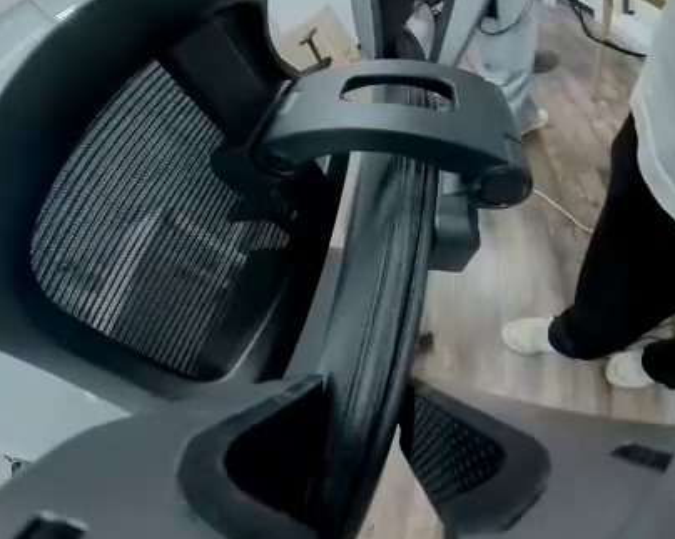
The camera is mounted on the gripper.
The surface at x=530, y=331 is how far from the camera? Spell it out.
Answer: sixty-three centimetres
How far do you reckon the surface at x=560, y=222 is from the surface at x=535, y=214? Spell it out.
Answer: ten centimetres
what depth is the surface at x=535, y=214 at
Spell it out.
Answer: seventy-nine centimetres
